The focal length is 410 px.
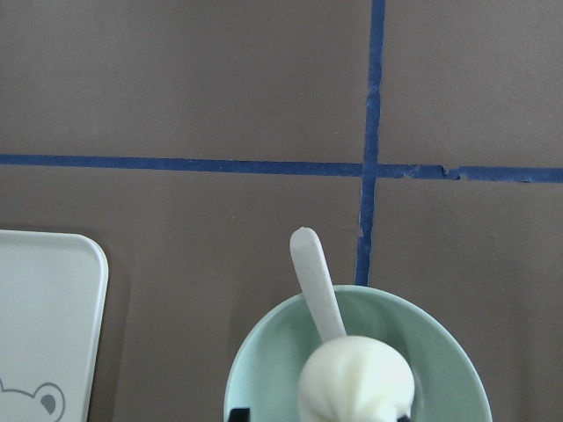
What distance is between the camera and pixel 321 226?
0.954 feet

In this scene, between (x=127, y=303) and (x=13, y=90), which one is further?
(x=13, y=90)

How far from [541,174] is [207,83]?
25.6cm

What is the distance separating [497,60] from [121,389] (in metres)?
0.362

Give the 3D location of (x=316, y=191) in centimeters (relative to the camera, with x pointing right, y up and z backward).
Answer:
(2.5, 1.3, -29.7)

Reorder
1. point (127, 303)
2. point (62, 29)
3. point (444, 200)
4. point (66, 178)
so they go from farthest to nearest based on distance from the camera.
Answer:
1. point (62, 29)
2. point (66, 178)
3. point (127, 303)
4. point (444, 200)

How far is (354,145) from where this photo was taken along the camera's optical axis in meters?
0.296

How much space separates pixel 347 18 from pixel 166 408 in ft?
1.065

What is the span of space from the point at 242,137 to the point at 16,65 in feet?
0.865

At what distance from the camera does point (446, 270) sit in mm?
264

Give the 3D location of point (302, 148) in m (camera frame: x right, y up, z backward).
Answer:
(0.015, 0.046, -0.306)

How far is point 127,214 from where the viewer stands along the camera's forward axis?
33.6 centimetres

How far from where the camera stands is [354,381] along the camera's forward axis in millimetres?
202

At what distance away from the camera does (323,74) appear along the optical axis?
0.313 metres

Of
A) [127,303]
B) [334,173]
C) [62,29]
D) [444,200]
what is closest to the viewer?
[444,200]

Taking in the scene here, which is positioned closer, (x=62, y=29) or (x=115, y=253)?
(x=115, y=253)

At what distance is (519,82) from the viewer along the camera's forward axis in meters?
0.274

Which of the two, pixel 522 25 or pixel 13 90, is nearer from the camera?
pixel 522 25

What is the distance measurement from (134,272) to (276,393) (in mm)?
150

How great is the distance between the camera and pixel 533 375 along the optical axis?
0.241m

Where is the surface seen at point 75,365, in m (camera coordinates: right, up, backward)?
(-0.163, -0.123, -0.320)

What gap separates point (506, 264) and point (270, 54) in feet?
0.758

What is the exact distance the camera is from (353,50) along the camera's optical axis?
1.017ft
